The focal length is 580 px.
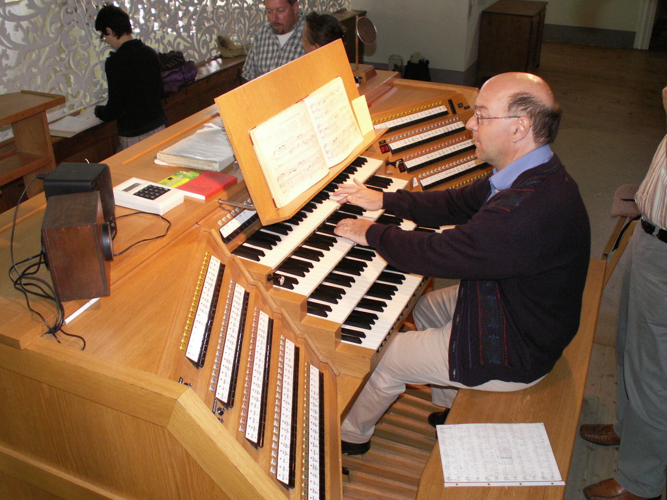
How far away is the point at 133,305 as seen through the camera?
6.18ft

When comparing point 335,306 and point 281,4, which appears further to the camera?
point 281,4

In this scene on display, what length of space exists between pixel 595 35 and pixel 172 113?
868cm

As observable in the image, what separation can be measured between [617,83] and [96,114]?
7.66 m

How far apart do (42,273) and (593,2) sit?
11134 millimetres

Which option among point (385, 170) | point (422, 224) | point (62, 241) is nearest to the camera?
point (62, 241)

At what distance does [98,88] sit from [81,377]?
4129 mm

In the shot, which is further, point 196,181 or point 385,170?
point 385,170

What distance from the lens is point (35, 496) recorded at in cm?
202

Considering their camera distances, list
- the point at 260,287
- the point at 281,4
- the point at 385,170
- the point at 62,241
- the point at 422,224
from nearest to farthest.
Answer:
the point at 62,241 → the point at 260,287 → the point at 422,224 → the point at 385,170 → the point at 281,4

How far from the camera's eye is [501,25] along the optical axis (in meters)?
8.18

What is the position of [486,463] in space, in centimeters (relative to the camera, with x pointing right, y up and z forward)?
(52, -72, 195)

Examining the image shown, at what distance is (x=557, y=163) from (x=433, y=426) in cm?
138

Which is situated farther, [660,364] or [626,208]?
[626,208]

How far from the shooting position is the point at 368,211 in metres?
2.87

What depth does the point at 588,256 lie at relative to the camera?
2.12 metres

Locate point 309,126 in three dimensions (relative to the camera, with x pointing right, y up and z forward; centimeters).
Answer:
(-11, 57, 265)

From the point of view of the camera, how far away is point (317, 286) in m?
2.39

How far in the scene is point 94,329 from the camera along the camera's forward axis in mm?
1771

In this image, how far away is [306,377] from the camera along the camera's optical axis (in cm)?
214

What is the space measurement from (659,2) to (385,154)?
930cm

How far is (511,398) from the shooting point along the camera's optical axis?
2.23 metres

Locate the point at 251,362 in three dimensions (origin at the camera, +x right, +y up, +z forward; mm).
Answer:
(-277, -384, 1957)
